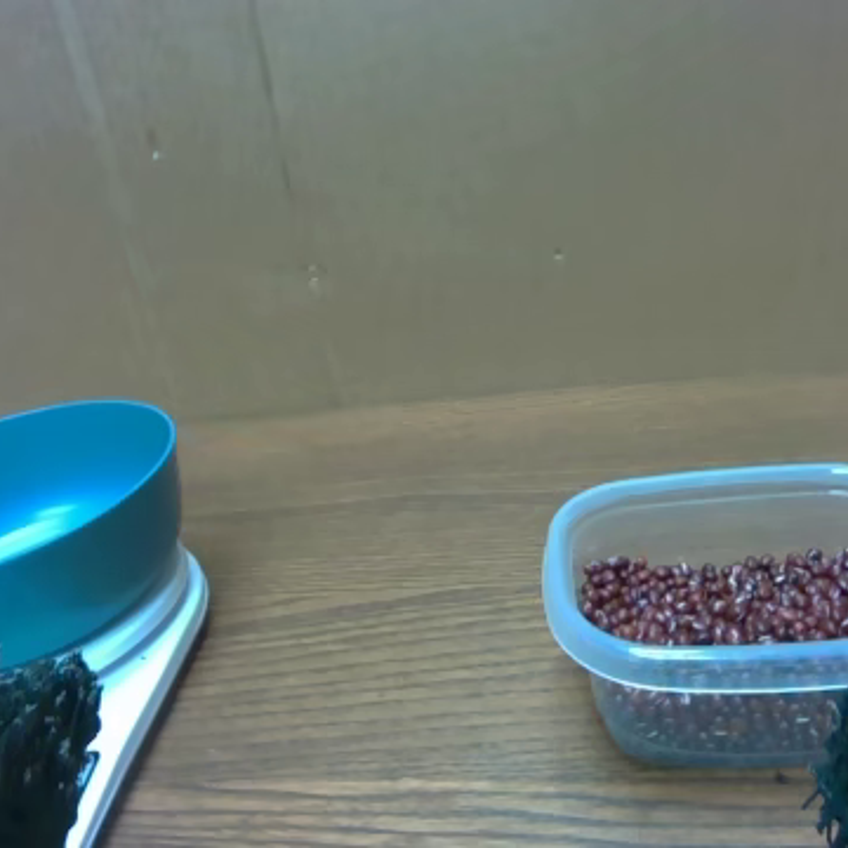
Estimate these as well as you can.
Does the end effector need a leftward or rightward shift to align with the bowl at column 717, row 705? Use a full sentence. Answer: The lateral correction needed for the bowl at column 717, row 705 is to the right.
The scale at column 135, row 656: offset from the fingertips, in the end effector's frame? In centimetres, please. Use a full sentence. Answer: The fingertips will meet the scale at column 135, row 656 after a gripper-frame move of 15.7 cm left, 17.5 cm down and 20.3 cm forward.
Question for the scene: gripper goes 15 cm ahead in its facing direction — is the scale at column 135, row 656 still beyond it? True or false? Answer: True
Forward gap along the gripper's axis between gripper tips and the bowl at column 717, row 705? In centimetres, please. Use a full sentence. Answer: Along where the gripper points, the separation between its tips and the bowl at column 717, row 705 is 12.8 cm.
